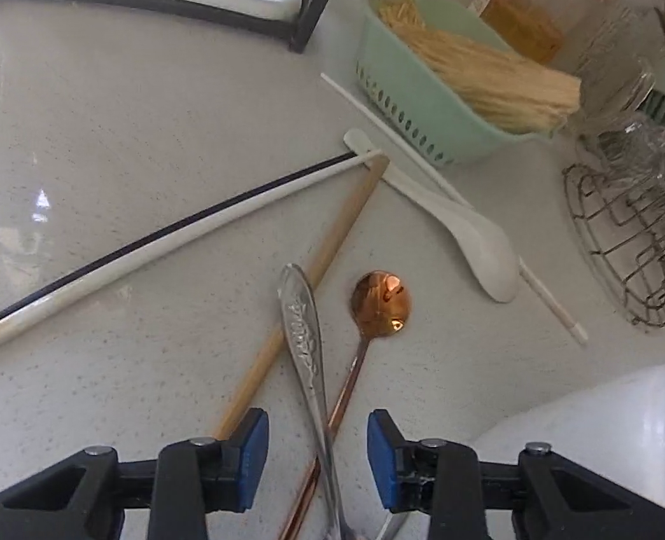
Measured from the camera, pixel (217, 187) sits behind pixel (414, 472) by 12.5 centimeters.
Relative to the camera, pixel (159, 84) sits at a depth of 24.2 centimeters.
Out of pixel (152, 349) and pixel (343, 262), the one further from the camera is pixel (343, 262).
From the look of it, pixel (175, 173) is 21.8 centimeters from the camera.
The distance between the lens and pixel (498, 353) is 24.8 centimeters.
Straight-line distance, pixel (414, 472) to pixel (498, 353): 16.6 centimeters.
